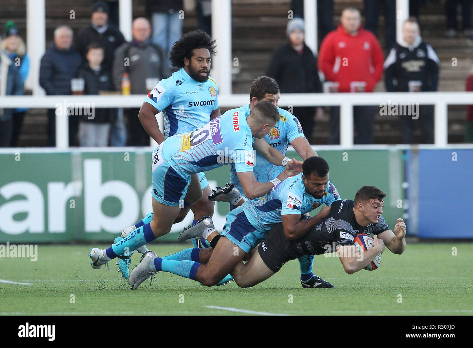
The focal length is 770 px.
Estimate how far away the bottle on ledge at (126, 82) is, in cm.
1240.6
